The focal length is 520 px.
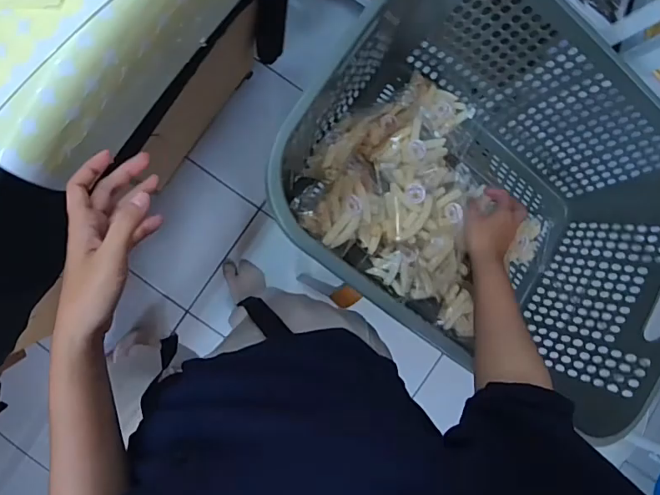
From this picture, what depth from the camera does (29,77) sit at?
0.364 m

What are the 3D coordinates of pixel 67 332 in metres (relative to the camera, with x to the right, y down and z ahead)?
(-0.166, 0.059, 0.297)

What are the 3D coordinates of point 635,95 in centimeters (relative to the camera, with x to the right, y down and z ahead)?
(42.3, -18.9, 58.9)

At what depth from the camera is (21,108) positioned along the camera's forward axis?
370mm

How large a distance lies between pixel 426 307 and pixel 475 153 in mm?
274

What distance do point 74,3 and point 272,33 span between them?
1.940 ft

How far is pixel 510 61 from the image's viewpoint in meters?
0.692

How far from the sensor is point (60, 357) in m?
0.297

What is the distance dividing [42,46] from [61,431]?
1.028ft

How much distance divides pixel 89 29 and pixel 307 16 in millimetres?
879

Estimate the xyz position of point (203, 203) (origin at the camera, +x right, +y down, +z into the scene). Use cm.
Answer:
(-30.0, -10.3, 119.5)

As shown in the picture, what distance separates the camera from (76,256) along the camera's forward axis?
30.8cm

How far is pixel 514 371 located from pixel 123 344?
0.920 m

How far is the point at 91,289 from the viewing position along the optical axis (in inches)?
11.82

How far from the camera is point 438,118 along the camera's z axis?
2.620ft

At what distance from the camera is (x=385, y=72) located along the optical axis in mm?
802

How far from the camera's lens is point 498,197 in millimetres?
611
